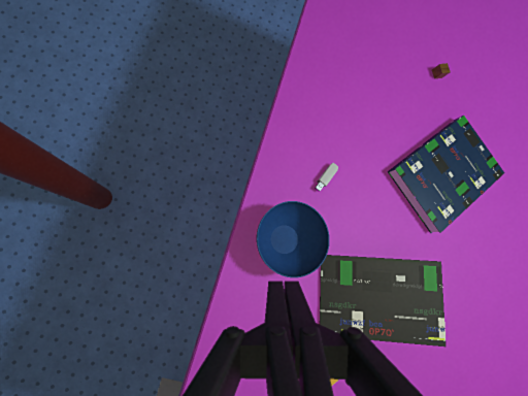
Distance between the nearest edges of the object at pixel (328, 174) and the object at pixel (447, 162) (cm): 9.0 centimetres
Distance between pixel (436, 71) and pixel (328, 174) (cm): 29.8 centimetres
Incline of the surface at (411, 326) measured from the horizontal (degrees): 18 deg
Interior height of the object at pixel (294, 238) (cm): 4.3 centimetres
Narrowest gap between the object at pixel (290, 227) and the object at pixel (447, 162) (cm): 16.0 centimetres
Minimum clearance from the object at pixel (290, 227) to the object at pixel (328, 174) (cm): 4.9 centimetres
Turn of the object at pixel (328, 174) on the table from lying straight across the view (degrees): 52 deg
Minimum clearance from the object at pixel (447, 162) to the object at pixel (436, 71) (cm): 8.1 centimetres
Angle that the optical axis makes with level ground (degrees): 74 deg
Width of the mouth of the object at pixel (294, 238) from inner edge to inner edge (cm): 9.4 centimetres
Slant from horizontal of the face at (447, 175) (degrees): 0 deg
